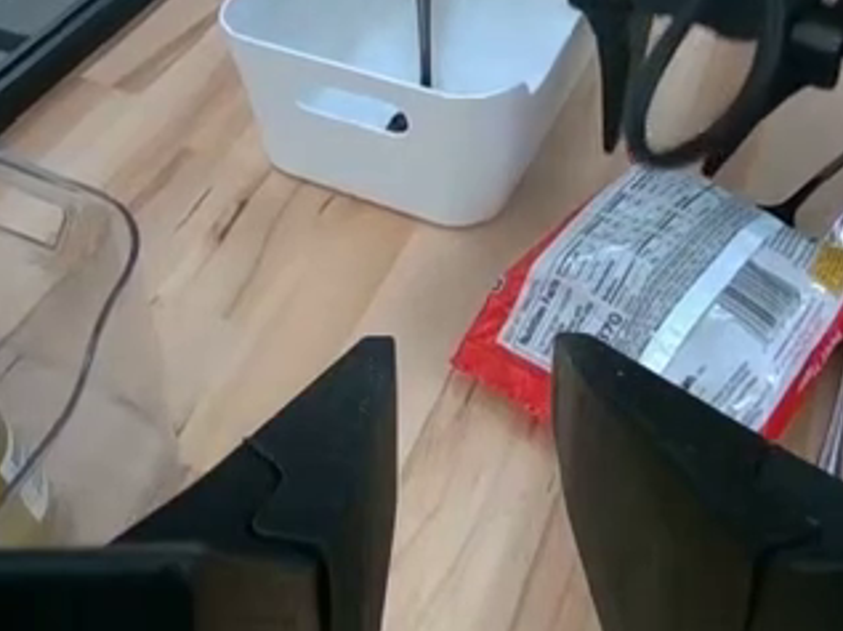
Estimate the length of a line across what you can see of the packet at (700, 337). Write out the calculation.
Physical size ~ 10.5 cm
Opposite edges: (529, 253), (804, 388)
Apparent size = sqrt((804 - 529)**2 + (388 - 253)**2) = 306 px
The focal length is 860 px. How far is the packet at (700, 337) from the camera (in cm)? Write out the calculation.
Depth = focal length * physical size / apparent size = 860 * 10.5 / 306 = 29.5 cm
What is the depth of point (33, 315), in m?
0.358
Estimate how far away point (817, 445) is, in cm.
31.2
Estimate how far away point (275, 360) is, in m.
0.347
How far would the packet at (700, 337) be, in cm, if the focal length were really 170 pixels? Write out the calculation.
Depth = focal length * physical size / apparent size = 170 * 10.5 / 306 = 5.8 cm
